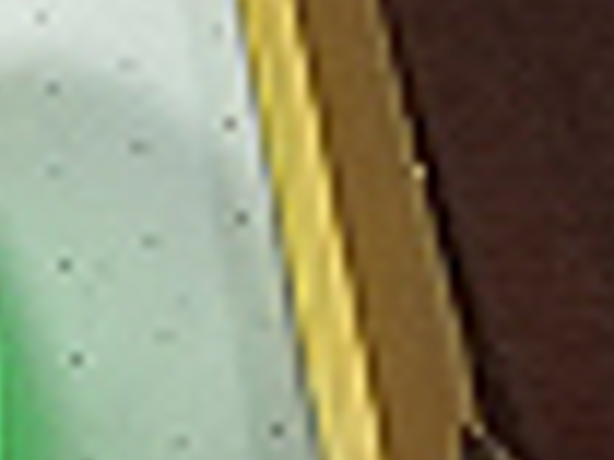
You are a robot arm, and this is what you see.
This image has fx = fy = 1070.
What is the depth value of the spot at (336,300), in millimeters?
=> The depth is 226mm.
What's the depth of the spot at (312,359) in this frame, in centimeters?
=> The depth is 22.4cm.
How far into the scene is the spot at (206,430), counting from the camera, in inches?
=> 9.6in or so.
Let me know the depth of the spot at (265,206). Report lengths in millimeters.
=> Somewhere near 250mm.
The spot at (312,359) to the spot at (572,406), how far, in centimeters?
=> That's roughly 75.5cm.
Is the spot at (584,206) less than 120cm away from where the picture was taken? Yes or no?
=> Yes.
